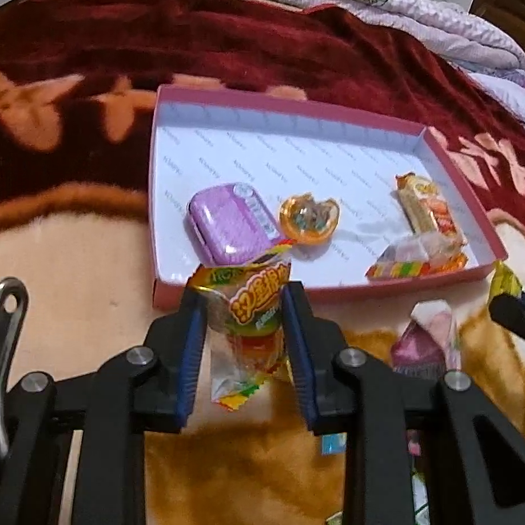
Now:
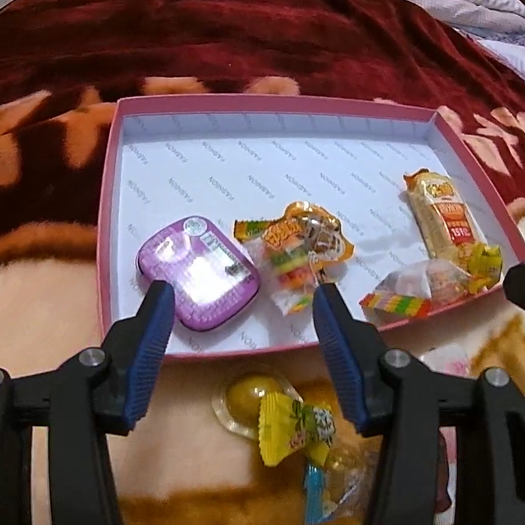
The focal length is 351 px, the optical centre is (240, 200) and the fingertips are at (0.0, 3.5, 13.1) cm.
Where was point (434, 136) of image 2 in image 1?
[423, 148]
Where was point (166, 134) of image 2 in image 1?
[195, 121]
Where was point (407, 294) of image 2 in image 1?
[407, 261]
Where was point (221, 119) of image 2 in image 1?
[243, 115]
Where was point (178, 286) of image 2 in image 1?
[217, 236]
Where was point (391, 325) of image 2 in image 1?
[394, 281]
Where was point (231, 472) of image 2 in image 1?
[254, 408]
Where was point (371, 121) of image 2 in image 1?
[369, 130]
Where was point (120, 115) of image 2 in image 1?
[159, 100]
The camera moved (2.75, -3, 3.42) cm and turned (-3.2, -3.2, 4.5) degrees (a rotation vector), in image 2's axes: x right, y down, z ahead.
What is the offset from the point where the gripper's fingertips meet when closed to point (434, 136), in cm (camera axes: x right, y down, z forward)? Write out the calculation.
In image 1: (423, 148)
Lens distortion: significant, but it mostly cancels in the depth
With the camera's turn undone = (423, 148) rotated by (3.2, 3.2, -4.5) degrees = (445, 110)
Disparity in y = 110 - 136 = -26 px
Pixels from centre = 110 - 200 = -90 px
Depth = (focal length * move down - pixels from centre * move ahead) / disparity = (351 * (-3) - (-90) * 3.42) / (-26) = (-1053 - (-307.8)) / (-26) = -745.2 / (-26) = 28.7 cm
Right of the camera ~ 18.1 cm
Down from the camera ~ -5.9 cm
From the fingertips = (right, down, depth) - fingertips = (18.1, -5.9, 28.7) - (0.0, 3.5, 13.1) = (18.1, -9.4, 15.6) cm
Would the fingertips close on that exact spot? no
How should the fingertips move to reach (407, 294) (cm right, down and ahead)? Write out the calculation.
In image 1: (407, 261)
Lens distortion: too large to triangulate
Depth ~ 16.1 cm
Right of the camera ~ 8.6 cm
Down from the camera ~ 4.9 cm
From the fingertips = (right, down, depth) - fingertips = (8.6, 4.9, 16.1) - (0.0, 3.5, 13.1) = (8.6, 1.4, 3.0) cm
Would the fingertips close on that exact spot? no
